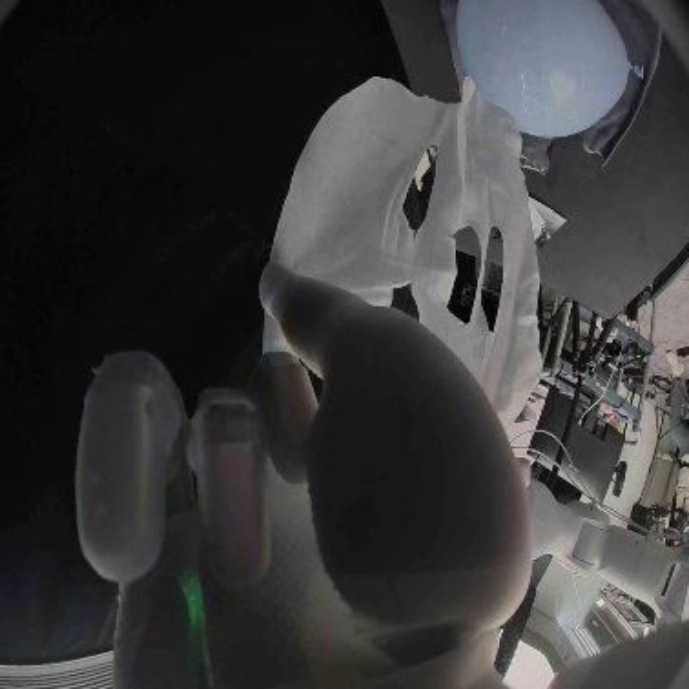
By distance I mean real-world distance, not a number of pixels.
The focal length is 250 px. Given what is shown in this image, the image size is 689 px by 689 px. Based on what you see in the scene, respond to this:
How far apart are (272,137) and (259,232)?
0.608ft

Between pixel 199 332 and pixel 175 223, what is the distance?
7.65 inches

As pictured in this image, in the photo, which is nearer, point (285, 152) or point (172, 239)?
point (172, 239)

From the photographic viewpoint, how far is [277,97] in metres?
0.45

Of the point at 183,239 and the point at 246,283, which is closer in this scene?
the point at 183,239

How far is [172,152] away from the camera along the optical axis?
0.34 metres

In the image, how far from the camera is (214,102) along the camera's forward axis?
0.36 metres

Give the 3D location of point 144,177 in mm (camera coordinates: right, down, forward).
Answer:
(-346, -247, 312)

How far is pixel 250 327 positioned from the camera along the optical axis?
60.0 cm

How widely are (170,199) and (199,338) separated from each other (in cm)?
24.2

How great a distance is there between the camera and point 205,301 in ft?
1.56

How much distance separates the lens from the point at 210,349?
0.51m

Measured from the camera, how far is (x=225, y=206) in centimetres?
45.6

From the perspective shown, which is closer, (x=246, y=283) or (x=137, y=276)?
(x=137, y=276)

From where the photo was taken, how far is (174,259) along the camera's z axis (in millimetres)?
396

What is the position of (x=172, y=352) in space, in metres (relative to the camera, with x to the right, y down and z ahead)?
(-0.354, 0.009, 0.430)

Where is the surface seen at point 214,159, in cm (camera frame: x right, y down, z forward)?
(-25.5, -30.5, 40.3)

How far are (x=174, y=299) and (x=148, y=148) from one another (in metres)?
0.24

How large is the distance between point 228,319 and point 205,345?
75mm

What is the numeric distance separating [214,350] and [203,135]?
377mm

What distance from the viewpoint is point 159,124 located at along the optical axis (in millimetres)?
299
